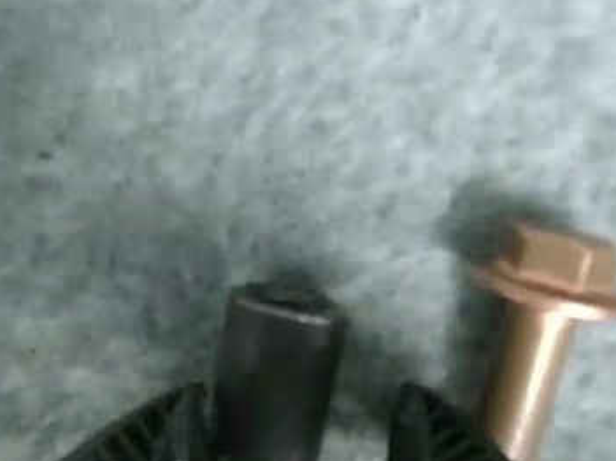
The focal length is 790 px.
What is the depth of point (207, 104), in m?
0.13
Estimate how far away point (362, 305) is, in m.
0.12
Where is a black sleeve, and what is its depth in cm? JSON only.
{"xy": [279, 386], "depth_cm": 11.0}
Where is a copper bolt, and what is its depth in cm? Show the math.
Pixel: (536, 333)
Edges: (480, 397), (580, 234)
Span in the image = √((580 - 480)² + (397 - 234)²) = 191 px
Physical span ≈ 2.8 cm
Distance from the camera = focal length · physical span / span in the image = 790 · 2.8 / 191 = 11.6 cm
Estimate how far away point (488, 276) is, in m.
0.11
